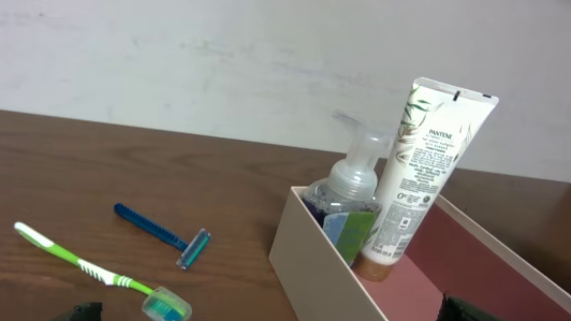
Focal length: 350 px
> Which of the two gets the larger horizontal pixel coordinate, the tube or the blue handle?
The tube.
> From the camera's view, does putting your hand on the left side of the blue handle and pushing move the blue handle toward the tube?
Yes.
